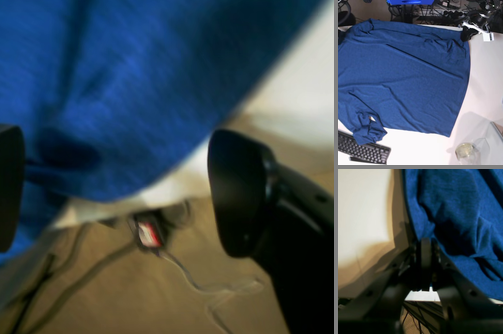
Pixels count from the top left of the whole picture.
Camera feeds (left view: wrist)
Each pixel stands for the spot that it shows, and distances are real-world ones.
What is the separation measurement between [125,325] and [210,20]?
1320 mm

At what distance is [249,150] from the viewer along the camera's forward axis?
0.264 ft

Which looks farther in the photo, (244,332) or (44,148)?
(244,332)

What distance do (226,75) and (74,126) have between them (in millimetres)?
69

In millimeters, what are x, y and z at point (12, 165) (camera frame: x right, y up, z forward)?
(-47, 1, 84)

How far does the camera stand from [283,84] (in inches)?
5.03

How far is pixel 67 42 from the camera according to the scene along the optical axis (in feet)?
0.41

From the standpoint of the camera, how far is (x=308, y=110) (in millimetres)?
131

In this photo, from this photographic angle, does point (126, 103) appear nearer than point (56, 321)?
Yes

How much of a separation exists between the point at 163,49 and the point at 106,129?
4.1 cm

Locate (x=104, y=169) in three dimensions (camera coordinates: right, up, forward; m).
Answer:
(-0.031, -0.001, 0.143)

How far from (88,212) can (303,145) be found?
4.35 inches

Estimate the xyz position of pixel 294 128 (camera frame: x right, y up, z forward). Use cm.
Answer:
(5.1, 1.6, 13.3)

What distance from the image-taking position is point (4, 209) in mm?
79

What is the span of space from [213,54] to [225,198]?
0.06 metres

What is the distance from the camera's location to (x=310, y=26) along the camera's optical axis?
0.12 meters

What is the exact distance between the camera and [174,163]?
139 mm

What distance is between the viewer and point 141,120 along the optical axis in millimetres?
130

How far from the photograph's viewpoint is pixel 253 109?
0.13 m

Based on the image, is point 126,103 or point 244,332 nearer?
point 126,103

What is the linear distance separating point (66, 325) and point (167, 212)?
79.2cm
